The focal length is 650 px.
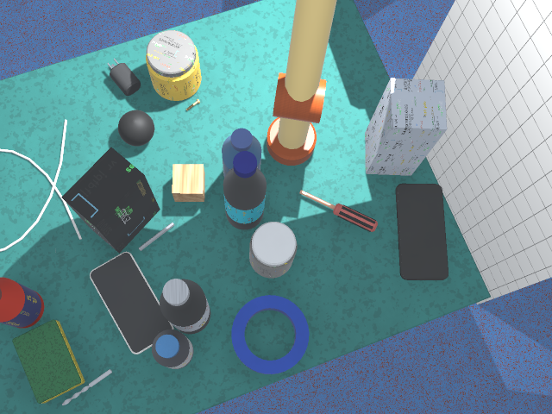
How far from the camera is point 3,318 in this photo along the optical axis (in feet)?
2.842

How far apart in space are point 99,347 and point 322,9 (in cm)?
57.8

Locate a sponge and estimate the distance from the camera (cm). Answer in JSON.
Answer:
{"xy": [48, 361], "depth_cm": 93.1}

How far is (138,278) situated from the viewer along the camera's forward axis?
98.8cm

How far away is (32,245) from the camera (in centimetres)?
100.2

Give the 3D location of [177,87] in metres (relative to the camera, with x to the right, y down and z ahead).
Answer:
(-0.155, -0.188, 1.027)

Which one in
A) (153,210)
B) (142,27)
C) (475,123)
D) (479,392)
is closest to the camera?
(153,210)

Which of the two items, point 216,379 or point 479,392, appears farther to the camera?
point 479,392

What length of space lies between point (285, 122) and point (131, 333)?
1.260ft

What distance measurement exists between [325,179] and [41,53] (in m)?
1.379

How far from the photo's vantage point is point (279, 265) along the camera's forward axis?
91.9 cm

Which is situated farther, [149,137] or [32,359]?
[149,137]

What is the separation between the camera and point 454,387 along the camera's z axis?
1.849 meters

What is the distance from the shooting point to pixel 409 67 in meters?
2.118

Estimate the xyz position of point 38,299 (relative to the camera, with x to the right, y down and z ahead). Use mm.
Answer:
(-347, 136, 954)

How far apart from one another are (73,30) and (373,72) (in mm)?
1322

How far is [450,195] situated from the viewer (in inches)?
72.15

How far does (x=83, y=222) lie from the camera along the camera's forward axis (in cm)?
101.5
